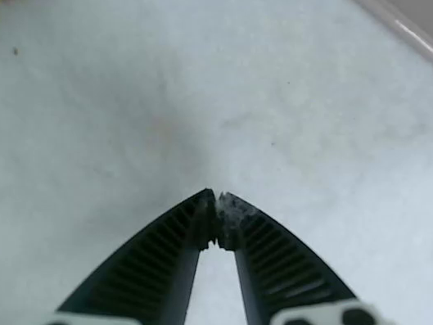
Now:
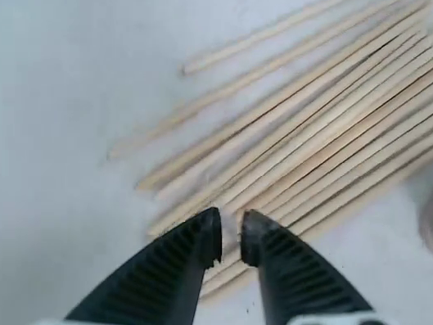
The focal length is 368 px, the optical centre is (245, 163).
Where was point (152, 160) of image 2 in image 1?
out of view
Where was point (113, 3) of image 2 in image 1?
out of view
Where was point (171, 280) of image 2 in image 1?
on the gripper
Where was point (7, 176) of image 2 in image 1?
out of view
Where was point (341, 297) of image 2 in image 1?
on the gripper
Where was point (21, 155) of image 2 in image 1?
out of view
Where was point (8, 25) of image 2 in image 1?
out of view
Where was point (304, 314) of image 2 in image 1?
on the gripper
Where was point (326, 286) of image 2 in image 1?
on the gripper
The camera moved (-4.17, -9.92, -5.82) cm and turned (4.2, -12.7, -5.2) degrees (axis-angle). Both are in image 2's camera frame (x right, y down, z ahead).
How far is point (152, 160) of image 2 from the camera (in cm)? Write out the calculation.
Match in image 1: out of view, so can't triangulate
Depth ~ 20.0 cm
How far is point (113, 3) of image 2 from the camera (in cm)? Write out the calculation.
Match in image 1: out of view, so can't triangulate
Depth ~ 21.0 cm
